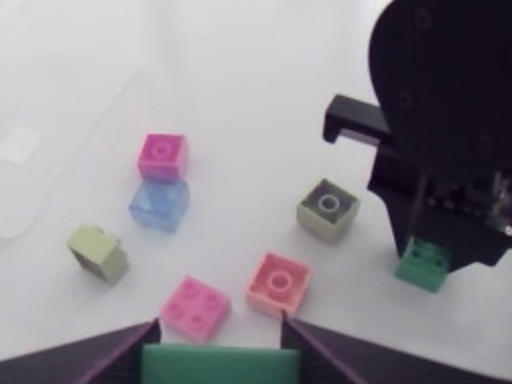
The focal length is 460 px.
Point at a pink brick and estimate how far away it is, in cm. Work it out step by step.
Position in the image: (194, 307)
Opposite edges: (173, 295), (219, 328)
Apparent size = √((219 − 173)² + (328 − 295)²) = 57 px
Physical size ≈ 3.4 cm
Depth = focal length × physical size / apparent size = 460 × 3.4 / 57 = 27.4 cm
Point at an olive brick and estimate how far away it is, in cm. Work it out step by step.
Position in the image: (98, 248)
Opposite edges: (71, 233), (125, 269)
Apparent size = √((125 − 71)² + (269 − 233)²) = 65 px
Physical size ≈ 4.3 cm
Depth = focal length × physical size / apparent size = 460 × 4.3 / 65 = 30.4 cm
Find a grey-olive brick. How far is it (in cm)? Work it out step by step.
Position in the image: (330, 208)
Opposite edges: (311, 235), (341, 187)
Apparent size = √((341 − 311)² + (235 − 187)²) = 57 px
Physical size ≈ 3.9 cm
Depth = focal length × physical size / apparent size = 460 × 3.9 / 57 = 31.5 cm
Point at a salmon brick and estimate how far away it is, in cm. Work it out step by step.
Position in the image: (277, 281)
Opposite edges: (264, 313), (291, 259)
Apparent size = √((291 − 264)² + (313 − 259)²) = 60 px
Physical size ≈ 3.8 cm
Depth = focal length × physical size / apparent size = 460 × 3.8 / 60 = 29.1 cm
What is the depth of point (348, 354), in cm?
7.3
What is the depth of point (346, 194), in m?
0.303
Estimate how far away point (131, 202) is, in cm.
31.4
